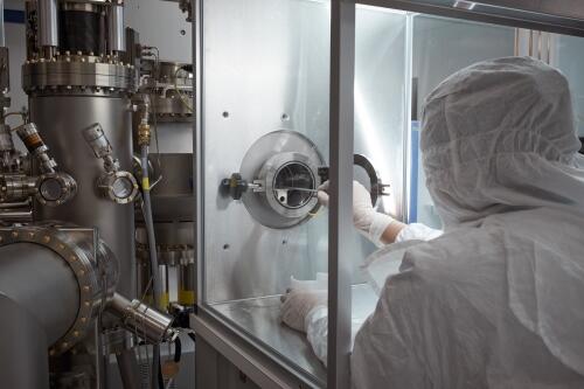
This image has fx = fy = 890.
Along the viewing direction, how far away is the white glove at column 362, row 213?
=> around 2.21 meters
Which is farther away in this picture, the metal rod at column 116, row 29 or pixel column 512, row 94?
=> the metal rod at column 116, row 29
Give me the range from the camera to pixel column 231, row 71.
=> around 2.24 meters
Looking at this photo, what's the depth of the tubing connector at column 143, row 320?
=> around 2.14 meters
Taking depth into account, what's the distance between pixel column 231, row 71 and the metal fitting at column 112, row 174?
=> around 0.39 meters
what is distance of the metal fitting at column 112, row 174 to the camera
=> around 2.17 meters
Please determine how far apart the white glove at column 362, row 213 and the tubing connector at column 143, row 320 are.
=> around 0.60 meters
